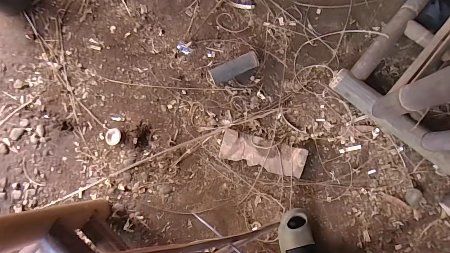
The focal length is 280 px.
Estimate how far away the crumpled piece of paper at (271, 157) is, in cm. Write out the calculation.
Opposite edges: (221, 143), (304, 165)
Real span: about 30.1 cm
Apparent span = sqrt((304 - 221)^2 + (165 - 143)^2) = 86 px
Depth = focal length * real span / apparent span = 280 * 30.1 / 86 = 98.0 cm
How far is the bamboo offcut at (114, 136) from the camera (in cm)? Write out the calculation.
Opposite edges: (113, 128), (113, 145)
Real span: about 6.5 cm
Apparent span = 145 - 128 = 17 px
Depth = focal length * real span / apparent span = 280 * 6.5 / 17 = 107.1 cm
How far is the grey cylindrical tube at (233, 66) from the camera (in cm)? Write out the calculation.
Opposite edges: (211, 78), (257, 57)
Real span: about 18.3 cm
Apparent span = sqrt((257 - 211)^2 + (78 - 57)^2) = 51 px
Depth = focal length * real span / apparent span = 280 * 18.3 / 51 = 100.5 cm
